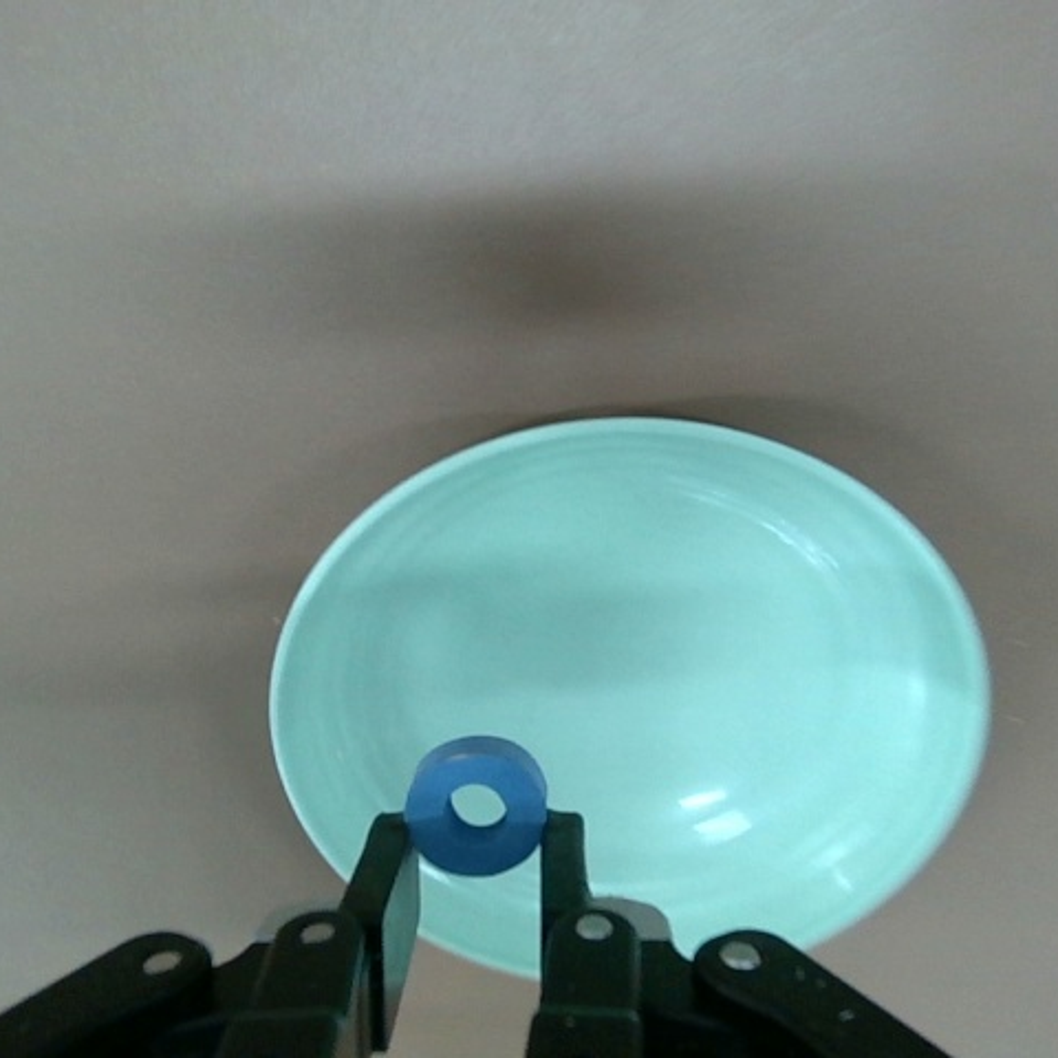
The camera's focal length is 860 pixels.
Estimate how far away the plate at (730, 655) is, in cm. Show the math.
Physical size ~ 18.9 cm
Edge pixels: (295, 598), (981, 752)
Size in pixels = sqrt((981 - 295)**2 + (752 - 598)**2) = 703 px
Distance from the camera = focal length * physical size / size in pixels = 860 * 18.9 / 703 = 23.1 cm
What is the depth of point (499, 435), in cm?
22.7
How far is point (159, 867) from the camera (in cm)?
30.2
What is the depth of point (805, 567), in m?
0.234
